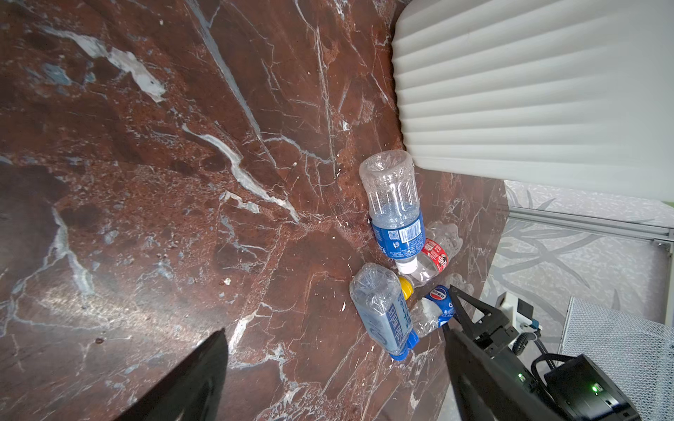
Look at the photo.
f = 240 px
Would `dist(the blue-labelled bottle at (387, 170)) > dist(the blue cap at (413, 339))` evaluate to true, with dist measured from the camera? no
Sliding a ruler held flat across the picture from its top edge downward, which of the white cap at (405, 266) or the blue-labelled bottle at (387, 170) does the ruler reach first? the blue-labelled bottle
